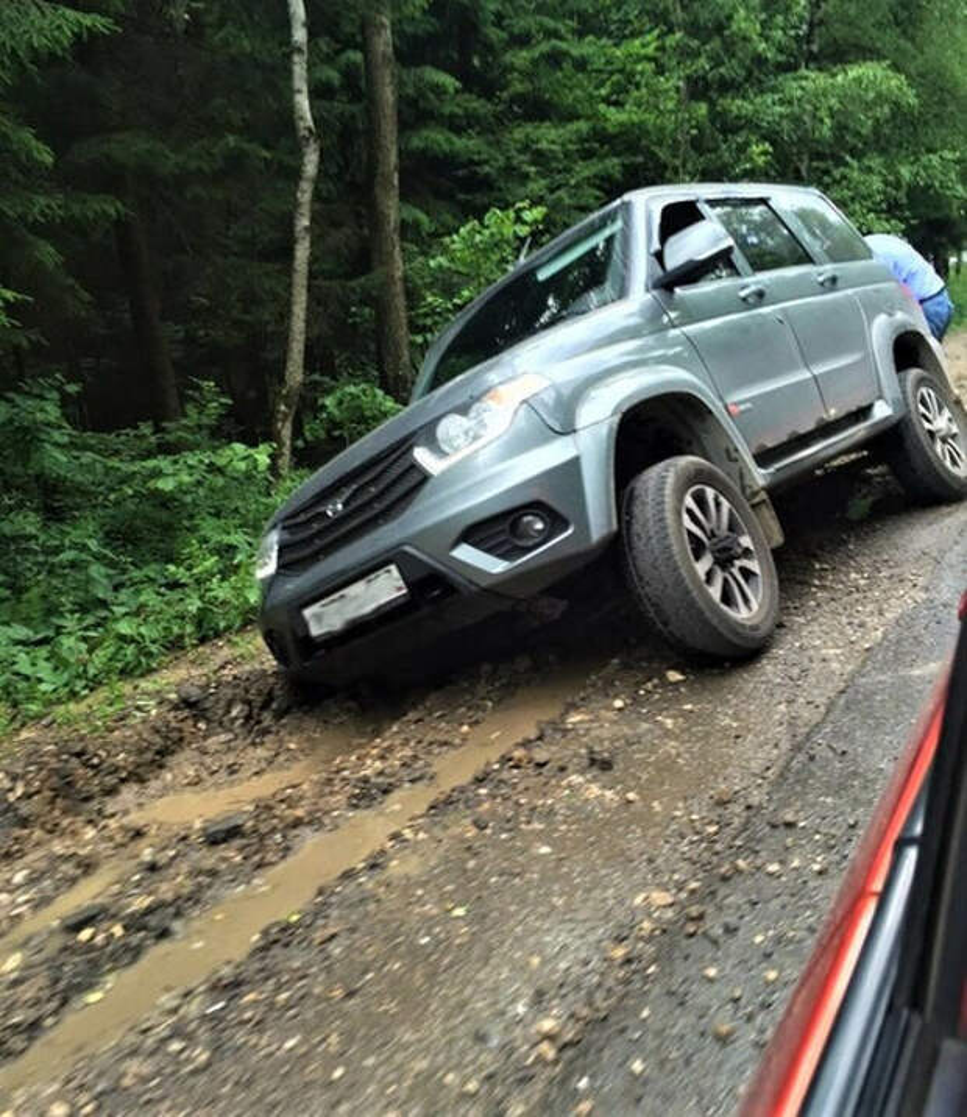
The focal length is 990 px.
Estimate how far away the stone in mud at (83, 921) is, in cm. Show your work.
Opposite edges: (61, 931), (105, 908)
True size ≈ 14.5 cm
Size in pixels = √((105 - 61)² + (931 - 908)²) = 50 px
Distance from the camera = focal length · true size / size in pixels = 990 · 14.5 / 50 = 287.1 cm
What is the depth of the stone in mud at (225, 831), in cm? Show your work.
Opposite edges: (202, 840), (244, 823)
True size ≈ 15.1 cm
Size in pixels = √((244 - 202)² + (840 - 823)²) = 45 px
Distance from the camera = focal length · true size / size in pixels = 990 · 15.1 / 45 = 332.2 cm
